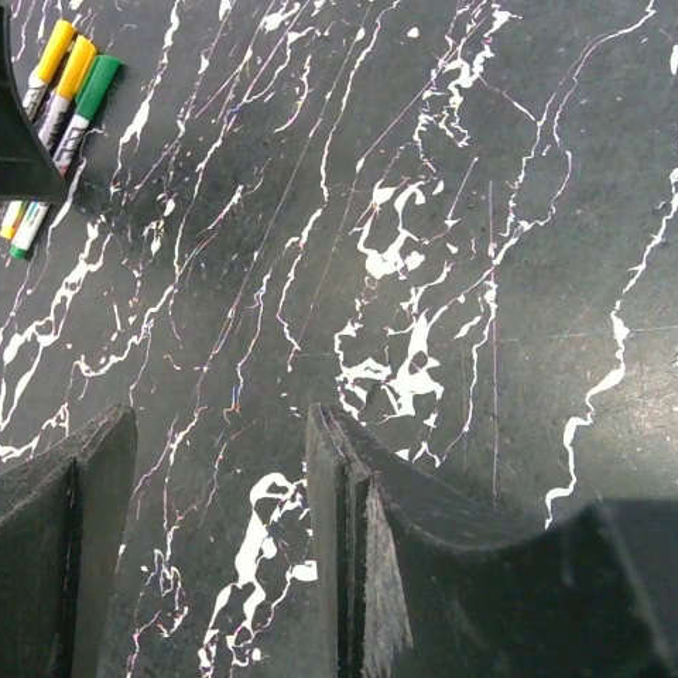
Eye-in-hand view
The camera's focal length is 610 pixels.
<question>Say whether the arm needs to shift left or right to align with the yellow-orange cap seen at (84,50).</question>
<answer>left</answer>
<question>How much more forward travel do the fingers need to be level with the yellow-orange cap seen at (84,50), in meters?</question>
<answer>around 0.315 meters</answer>
